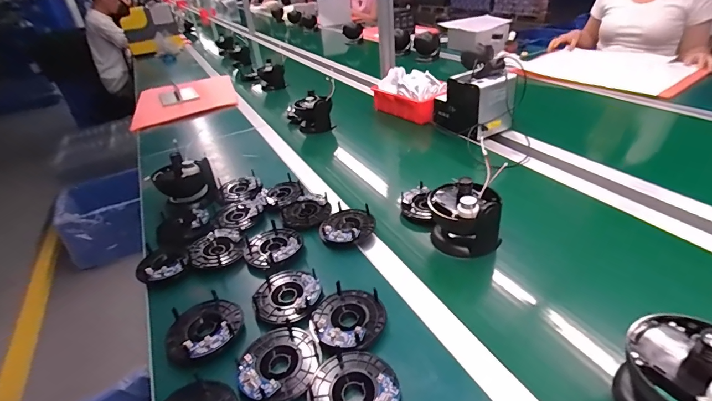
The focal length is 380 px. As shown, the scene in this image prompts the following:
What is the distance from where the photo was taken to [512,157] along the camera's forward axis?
103.0 centimetres

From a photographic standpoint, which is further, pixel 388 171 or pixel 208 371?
pixel 388 171

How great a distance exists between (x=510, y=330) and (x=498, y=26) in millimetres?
1582

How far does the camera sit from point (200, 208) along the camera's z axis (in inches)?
31.93

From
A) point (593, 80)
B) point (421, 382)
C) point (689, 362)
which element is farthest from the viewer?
point (593, 80)

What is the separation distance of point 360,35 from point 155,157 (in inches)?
58.20

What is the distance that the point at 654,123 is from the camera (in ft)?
6.239

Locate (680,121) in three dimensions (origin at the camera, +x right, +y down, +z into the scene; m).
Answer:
(1.588, -0.389, 1.850)

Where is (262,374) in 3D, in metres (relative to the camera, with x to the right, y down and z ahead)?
(-0.113, 0.211, 0.459)

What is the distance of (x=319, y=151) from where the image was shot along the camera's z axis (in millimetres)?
1194

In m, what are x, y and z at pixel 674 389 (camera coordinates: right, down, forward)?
(0.303, 0.179, 0.360)

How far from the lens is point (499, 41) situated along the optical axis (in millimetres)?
1819

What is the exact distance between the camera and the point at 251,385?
442 millimetres

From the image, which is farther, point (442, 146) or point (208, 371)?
point (442, 146)

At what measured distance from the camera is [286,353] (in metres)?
0.489

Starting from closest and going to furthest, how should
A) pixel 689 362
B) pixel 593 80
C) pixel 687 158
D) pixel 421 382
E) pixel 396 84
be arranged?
1. pixel 689 362
2. pixel 421 382
3. pixel 396 84
4. pixel 593 80
5. pixel 687 158

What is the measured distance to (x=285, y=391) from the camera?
0.442 metres

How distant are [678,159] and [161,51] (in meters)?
2.788

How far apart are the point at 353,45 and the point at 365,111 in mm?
1132

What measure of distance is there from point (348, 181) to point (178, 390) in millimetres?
883

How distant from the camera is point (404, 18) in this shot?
6.842 ft

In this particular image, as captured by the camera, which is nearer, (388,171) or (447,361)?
(447,361)

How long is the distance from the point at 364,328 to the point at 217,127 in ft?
3.652
